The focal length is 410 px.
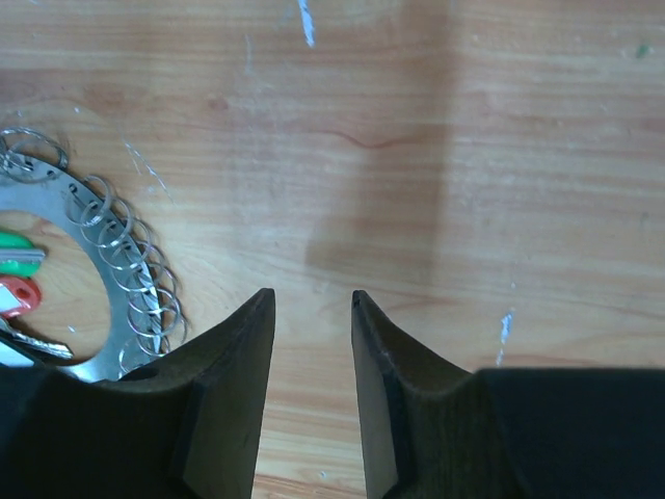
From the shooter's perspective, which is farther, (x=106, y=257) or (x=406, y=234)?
(x=106, y=257)

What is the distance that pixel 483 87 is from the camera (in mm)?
135

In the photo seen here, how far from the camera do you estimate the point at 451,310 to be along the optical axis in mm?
166

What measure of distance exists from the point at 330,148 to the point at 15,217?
16.0 cm

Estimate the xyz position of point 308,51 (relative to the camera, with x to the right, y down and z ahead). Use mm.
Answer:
(-8, -69, 142)

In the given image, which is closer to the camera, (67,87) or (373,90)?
(373,90)

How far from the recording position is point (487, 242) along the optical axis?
15.3cm

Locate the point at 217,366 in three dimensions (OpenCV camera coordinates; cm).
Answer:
(-2.2, 2.3, 7.9)

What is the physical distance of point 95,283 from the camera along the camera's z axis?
19.8 cm

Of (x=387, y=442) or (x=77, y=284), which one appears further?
(x=77, y=284)

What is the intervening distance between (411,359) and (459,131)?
0.09 meters

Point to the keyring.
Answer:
[114,270]

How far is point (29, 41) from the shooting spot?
161 mm

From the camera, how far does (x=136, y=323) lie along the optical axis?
19.6 centimetres

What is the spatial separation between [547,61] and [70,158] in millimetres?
192

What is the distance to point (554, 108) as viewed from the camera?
13.3cm

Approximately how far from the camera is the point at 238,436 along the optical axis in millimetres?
90

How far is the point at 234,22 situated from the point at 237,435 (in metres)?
0.14
